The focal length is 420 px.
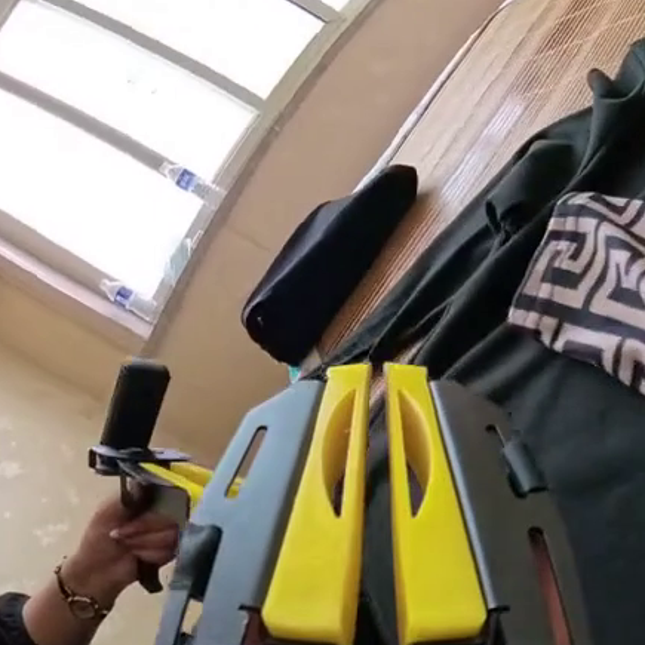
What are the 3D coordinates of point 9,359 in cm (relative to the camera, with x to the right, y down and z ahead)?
(-119.2, 9.7, 135.0)

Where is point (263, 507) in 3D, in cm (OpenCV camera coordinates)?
(-1.2, 3.5, 7.5)

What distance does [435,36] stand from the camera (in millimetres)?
1265

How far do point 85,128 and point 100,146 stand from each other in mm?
100

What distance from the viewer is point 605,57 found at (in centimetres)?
33.9

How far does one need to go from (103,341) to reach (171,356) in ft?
0.87

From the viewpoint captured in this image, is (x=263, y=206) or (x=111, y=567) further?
(x=263, y=206)

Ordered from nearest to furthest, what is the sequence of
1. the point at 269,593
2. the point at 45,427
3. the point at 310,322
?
1. the point at 269,593
2. the point at 310,322
3. the point at 45,427

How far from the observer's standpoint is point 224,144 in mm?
1476

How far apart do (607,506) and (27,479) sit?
1.37m

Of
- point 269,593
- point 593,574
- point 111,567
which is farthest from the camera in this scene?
point 111,567

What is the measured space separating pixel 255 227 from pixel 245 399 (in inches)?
24.88

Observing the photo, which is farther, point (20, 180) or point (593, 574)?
point (20, 180)

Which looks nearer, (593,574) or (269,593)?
(269,593)

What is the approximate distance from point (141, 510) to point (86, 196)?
1512 millimetres

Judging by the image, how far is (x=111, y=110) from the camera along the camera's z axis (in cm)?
140.4

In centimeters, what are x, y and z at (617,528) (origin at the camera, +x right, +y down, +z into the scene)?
(12.0, 8.1, 12.8)

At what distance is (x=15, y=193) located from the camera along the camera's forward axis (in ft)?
4.64

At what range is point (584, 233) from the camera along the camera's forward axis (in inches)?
9.08

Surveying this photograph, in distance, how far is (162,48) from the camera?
1.36 m

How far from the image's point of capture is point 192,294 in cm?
144.4

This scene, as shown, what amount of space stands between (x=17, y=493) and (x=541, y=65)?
1483 millimetres

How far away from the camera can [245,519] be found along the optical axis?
73mm
